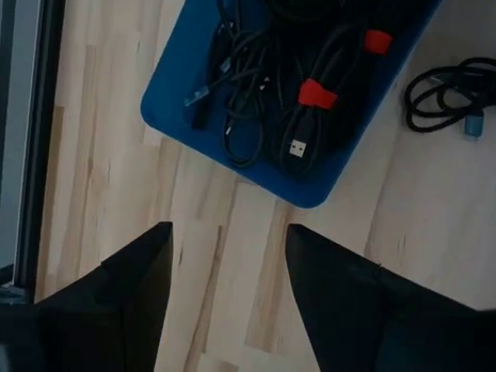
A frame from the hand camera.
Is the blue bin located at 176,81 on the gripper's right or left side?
Left
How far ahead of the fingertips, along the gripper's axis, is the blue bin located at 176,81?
About 253 mm
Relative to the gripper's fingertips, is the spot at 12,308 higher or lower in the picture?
Lower
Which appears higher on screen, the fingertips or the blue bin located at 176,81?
The blue bin located at 176,81
